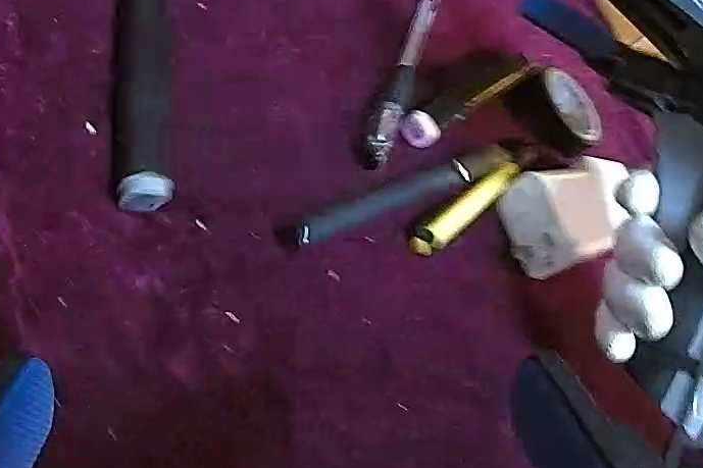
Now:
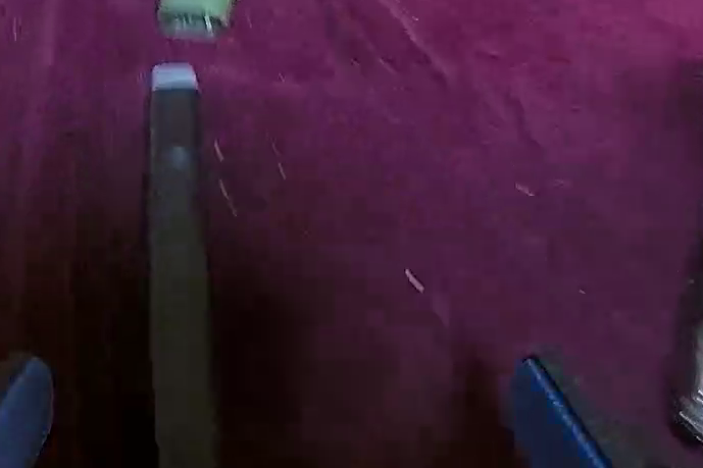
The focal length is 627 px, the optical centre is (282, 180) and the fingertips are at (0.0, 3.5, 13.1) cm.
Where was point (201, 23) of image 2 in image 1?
out of view
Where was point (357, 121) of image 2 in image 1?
out of view
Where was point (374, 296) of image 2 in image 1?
[175, 3]
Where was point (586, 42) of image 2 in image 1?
out of view
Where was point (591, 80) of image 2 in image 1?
out of view
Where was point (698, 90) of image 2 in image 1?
[412, 5]
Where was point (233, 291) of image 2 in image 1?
out of view
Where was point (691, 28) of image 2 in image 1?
out of view
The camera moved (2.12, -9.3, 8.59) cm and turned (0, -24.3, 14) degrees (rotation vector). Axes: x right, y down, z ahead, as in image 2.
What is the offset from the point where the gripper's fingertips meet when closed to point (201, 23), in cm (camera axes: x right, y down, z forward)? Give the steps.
In image 1: out of view, so can't triangulate
Depth by eye ≈ 17.5 cm
Right of the camera = (x - centre x) * depth / focal length = (201 - 282) * 17.5 / 627 = -2.3 cm
Down from the camera = (y - centre y) * depth / focal length = (23 - 180) * 17.5 / 627 = -4.4 cm
From the fingertips = (right, down, depth) - fingertips = (-2.3, -4.4, 17.5) - (0.0, 3.5, 13.1) = (-2.3, -7.9, 4.4) cm
Between the fingers? no
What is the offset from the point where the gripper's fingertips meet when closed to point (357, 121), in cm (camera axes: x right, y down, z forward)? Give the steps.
In image 1: out of view, so can't triangulate
Depth by eye ≈ 16.5 cm
Right of the camera = (x - centre x) * depth / focal length = (357 - 282) * 16.5 / 627 = 2.0 cm
Down from the camera = (y - centre y) * depth / focal length = (121 - 180) * 16.5 / 627 = -1.6 cm
From the fingertips = (right, down, depth) - fingertips = (2.0, -1.6, 16.5) - (0.0, 3.5, 13.1) = (2.0, -5.1, 3.4) cm
Between the fingers? no
